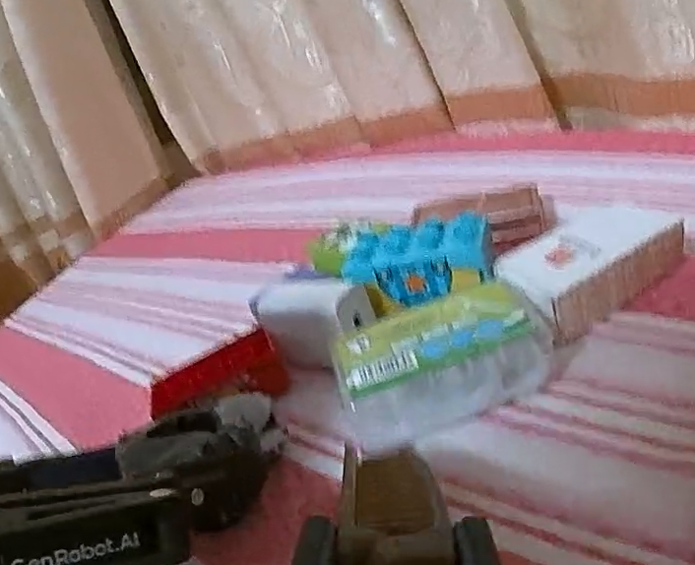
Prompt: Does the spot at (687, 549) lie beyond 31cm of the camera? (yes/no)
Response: No.

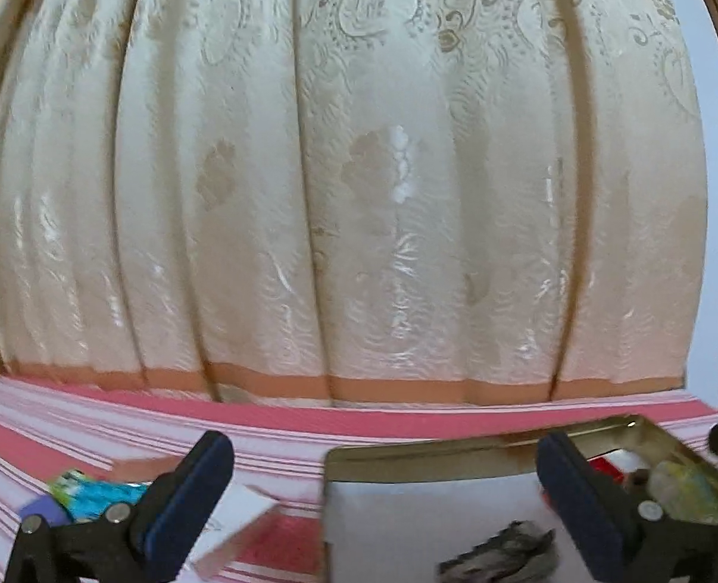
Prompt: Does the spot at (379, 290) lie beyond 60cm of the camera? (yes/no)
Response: No.

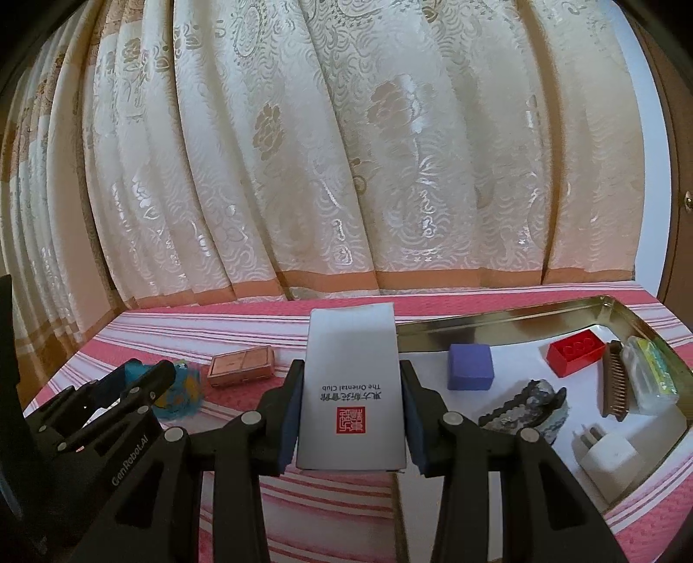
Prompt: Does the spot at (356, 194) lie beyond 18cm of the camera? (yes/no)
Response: Yes.

